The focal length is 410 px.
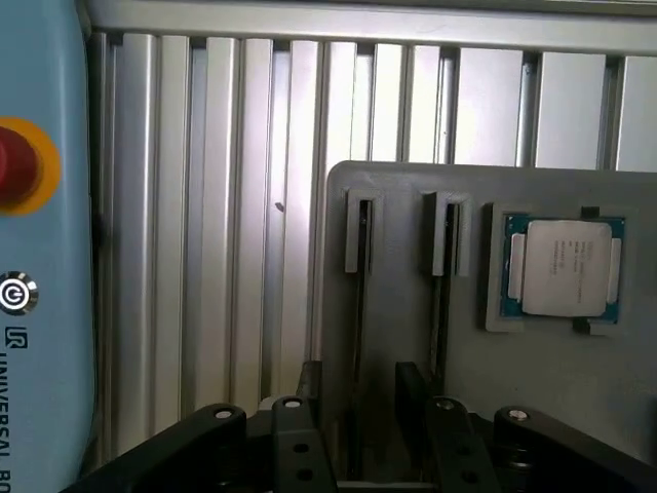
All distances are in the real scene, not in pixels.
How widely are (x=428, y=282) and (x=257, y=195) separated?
93mm

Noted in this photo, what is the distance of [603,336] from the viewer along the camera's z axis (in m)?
0.191

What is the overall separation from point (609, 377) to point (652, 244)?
0.066 m

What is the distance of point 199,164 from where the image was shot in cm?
20.0

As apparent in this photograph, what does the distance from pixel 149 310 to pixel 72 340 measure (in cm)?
4.2

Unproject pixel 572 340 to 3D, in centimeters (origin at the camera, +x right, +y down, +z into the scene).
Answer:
(11.7, 4.3, 19.1)

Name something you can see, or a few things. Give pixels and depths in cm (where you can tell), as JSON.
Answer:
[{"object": "ribbed aluminium table", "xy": [226, 205], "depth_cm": 19.9}, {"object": "round red button", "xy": [15, 168]}, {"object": "square processor chip", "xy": [566, 269], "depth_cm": 17.6}, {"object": "smooth pale-blue pendant", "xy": [42, 308], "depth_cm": 15.9}]

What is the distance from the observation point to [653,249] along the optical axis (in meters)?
0.189

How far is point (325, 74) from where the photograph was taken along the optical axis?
0.643 feet

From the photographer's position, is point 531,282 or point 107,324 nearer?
point 531,282

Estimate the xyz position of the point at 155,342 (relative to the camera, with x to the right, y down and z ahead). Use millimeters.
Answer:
(-86, 46, 202)

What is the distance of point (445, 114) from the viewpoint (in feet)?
0.644

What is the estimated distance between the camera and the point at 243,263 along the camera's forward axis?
0.201 m

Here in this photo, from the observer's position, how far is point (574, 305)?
0.177 metres

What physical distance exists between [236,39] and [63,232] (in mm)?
119

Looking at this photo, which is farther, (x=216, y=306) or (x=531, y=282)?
(x=216, y=306)

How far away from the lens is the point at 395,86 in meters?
0.195
